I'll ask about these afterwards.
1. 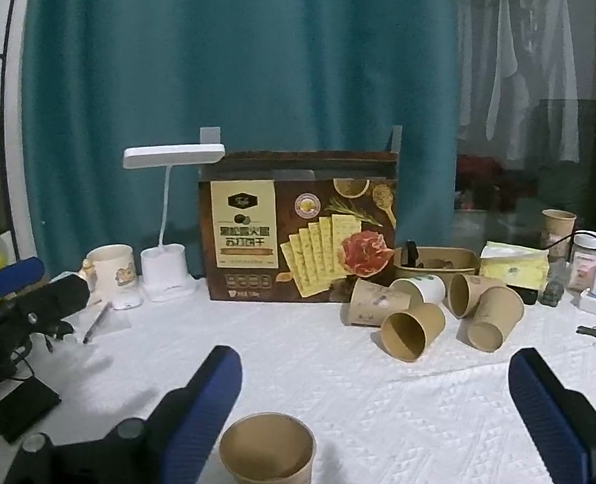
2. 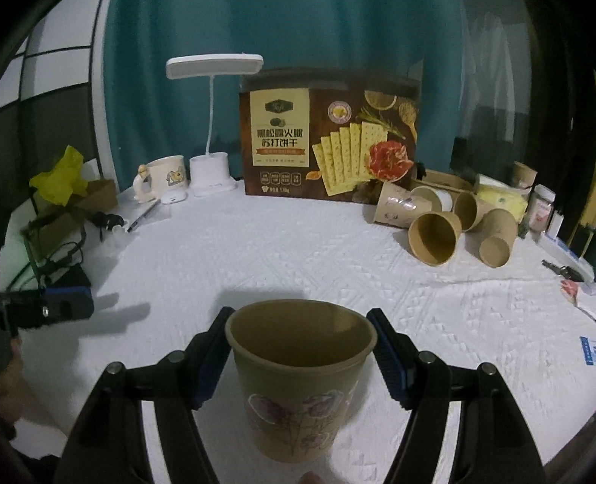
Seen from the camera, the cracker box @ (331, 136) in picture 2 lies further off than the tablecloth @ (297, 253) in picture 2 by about 7.5 centimetres.
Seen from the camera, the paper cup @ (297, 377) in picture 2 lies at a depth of 6.7 centimetres.
